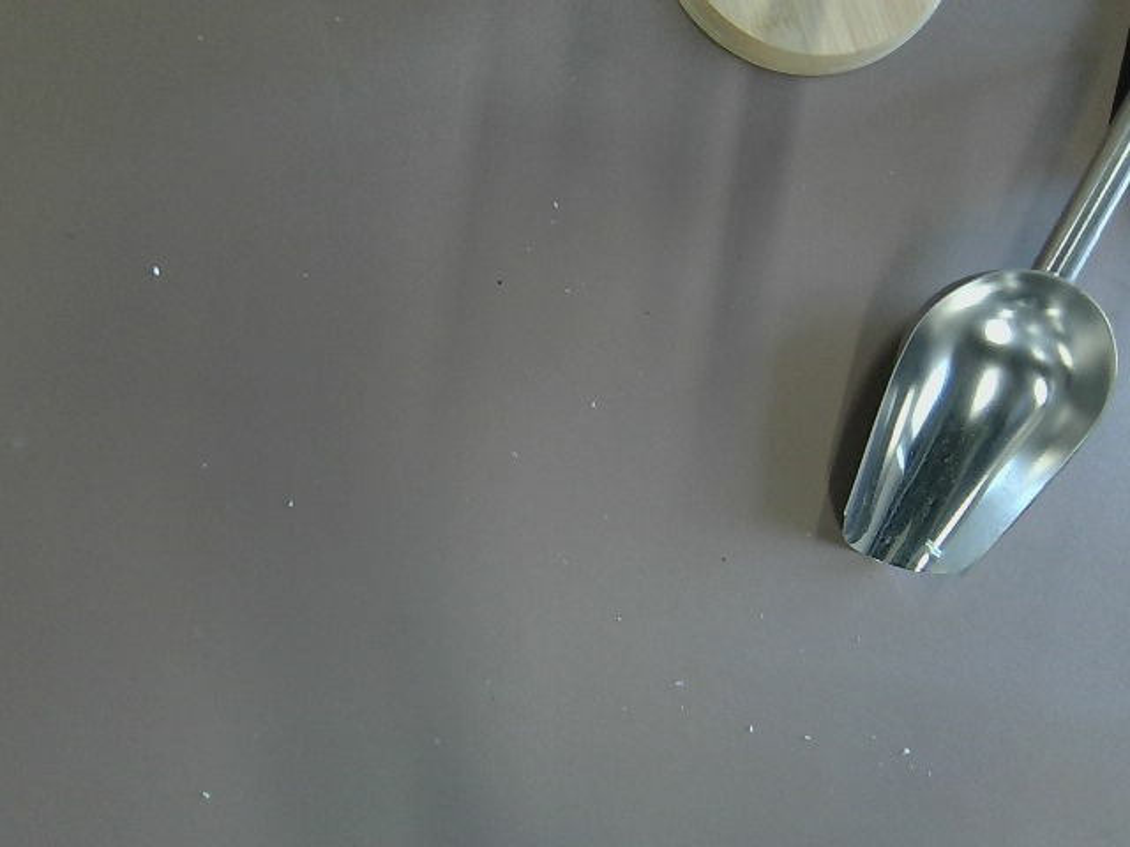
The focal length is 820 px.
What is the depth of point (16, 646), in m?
0.359
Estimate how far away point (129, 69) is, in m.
0.353
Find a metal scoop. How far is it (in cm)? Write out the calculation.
Pixel: (1001, 378)
Endpoints: (950, 292), (1097, 416)
Size in the image = sqrt((1097 - 950)**2 + (416 - 292)**2) = 192 px
Actual size ~ 8.9 cm
Distance from the camera = focal length * actual size / size in the image = 820 * 8.9 / 192 = 38.0 cm
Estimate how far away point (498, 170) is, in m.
0.373
